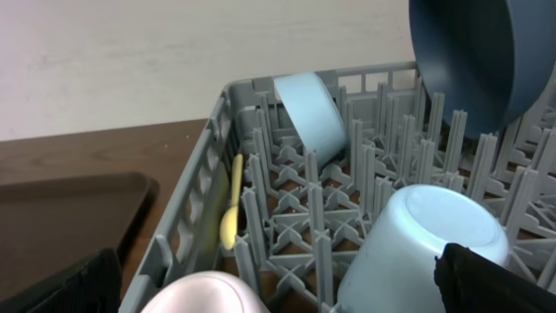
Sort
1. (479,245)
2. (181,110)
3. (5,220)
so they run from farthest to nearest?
(181,110) → (5,220) → (479,245)

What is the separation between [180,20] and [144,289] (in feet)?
1.58

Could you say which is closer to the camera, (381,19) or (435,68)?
(435,68)

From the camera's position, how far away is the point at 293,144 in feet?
1.57

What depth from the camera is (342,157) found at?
419 mm

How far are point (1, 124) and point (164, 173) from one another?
43.8 cm

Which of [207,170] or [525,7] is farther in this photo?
[207,170]

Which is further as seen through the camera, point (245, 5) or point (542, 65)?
point (245, 5)

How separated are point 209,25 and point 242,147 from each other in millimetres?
228

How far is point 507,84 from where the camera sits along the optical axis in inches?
12.70

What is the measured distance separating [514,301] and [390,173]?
1.066ft

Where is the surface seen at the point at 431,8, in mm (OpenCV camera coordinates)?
(184, -177, 384)

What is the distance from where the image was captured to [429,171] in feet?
1.00

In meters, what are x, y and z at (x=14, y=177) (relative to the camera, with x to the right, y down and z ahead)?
(-0.427, 0.035, 0.508)

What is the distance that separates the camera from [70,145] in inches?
23.36

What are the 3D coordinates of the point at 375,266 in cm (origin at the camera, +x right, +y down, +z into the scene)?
(5.1, 5.7, 16.8)

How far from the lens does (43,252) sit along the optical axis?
34.7cm

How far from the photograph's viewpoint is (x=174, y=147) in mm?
536

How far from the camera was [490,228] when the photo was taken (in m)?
0.15

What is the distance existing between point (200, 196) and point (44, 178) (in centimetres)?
36.2

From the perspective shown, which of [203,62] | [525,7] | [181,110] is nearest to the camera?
[525,7]

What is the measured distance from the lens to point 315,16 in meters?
0.54

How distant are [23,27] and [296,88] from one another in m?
0.52
